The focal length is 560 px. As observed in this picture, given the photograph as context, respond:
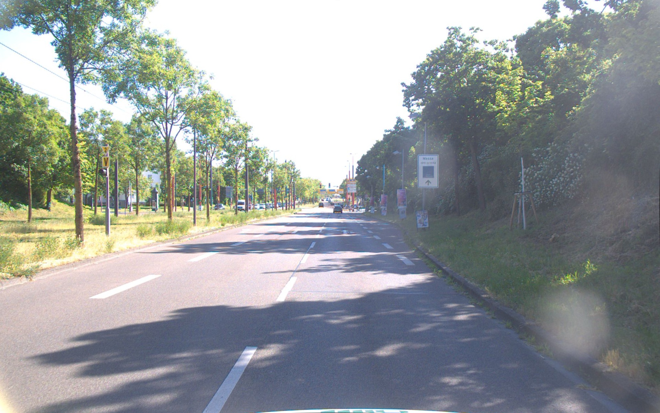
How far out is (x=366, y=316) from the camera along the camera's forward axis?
7761mm

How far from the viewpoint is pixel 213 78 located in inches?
1016

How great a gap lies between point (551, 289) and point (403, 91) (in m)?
21.0

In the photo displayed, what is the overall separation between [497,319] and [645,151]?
9.53m

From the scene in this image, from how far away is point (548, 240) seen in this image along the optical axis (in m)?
15.0

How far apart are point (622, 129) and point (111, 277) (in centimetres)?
1391

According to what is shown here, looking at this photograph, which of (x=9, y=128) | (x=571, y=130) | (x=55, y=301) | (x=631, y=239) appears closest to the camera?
(x=55, y=301)

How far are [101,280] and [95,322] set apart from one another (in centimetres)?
395

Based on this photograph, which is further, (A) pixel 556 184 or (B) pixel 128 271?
(A) pixel 556 184

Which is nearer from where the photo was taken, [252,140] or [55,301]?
[55,301]

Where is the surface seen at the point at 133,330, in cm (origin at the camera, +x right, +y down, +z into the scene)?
(-243, 146, 667)

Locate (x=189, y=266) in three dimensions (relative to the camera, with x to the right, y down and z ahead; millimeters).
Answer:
(-3575, 1468, 13617)

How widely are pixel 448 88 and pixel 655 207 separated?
16.6m

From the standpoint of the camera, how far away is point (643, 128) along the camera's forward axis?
1503 centimetres

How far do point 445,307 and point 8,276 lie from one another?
25.9 feet

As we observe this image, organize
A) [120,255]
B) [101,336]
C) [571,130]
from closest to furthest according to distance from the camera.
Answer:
1. [101,336]
2. [120,255]
3. [571,130]

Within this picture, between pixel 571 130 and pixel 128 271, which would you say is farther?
pixel 571 130

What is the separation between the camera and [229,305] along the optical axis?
8348 millimetres

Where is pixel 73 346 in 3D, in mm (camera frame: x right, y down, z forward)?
(-2824, 1471, 5990)

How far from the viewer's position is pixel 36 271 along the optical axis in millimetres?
10847

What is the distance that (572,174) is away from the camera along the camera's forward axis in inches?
728

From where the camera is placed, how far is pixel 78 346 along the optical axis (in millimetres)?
6015

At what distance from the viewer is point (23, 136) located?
3328 cm
